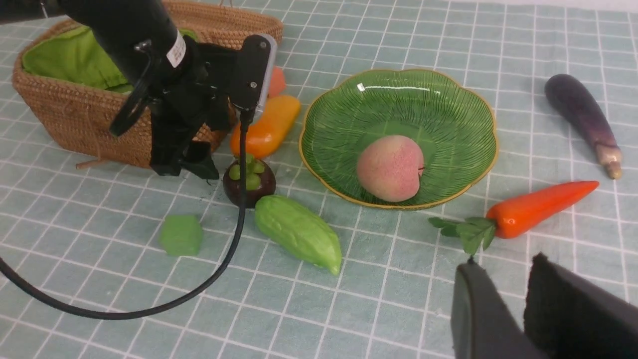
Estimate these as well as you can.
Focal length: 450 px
Prompt: Tell me how far into the scene the surface at (x=415, y=69) sits, measured from the camera. (in metres) Leave out the unit.
Response: 0.648

Prompt: Report the depth difference of the surface at (x=501, y=45) with respect to the surface at (x=194, y=257). (in metres) Leave out the unit.
Response: 0.188

Prompt: From the surface at (x=452, y=199), how far is the surface at (x=610, y=137)? (in metres) Leave out the unit.
Response: 0.207

Prompt: When you look at this picture and think about how far things are from the camera, which would you say is nearer, the surface at (x=338, y=75) or the surface at (x=154, y=300)?
Response: surface at (x=154, y=300)

Prompt: does the camera sit more than 0.7 m from the surface at (x=452, y=199)
Yes or no?
Response: no

